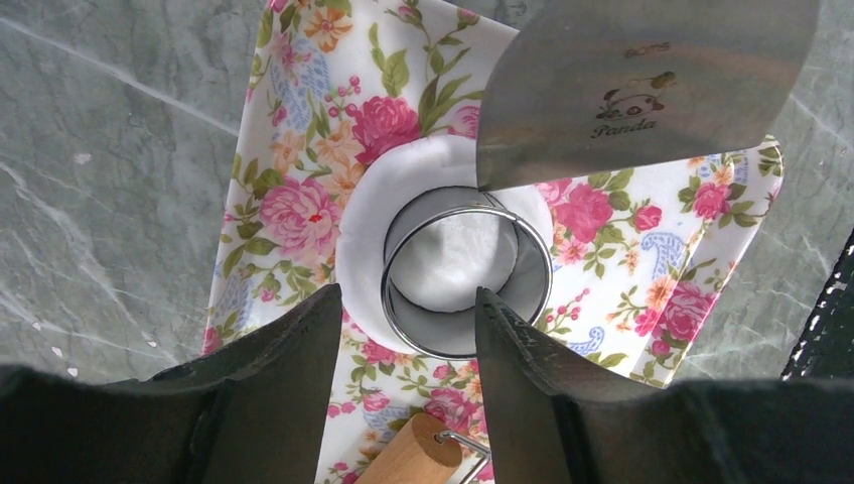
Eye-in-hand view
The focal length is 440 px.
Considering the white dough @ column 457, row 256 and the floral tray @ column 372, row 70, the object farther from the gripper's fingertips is the floral tray.
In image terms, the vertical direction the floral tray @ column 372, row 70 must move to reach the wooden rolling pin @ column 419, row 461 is down.
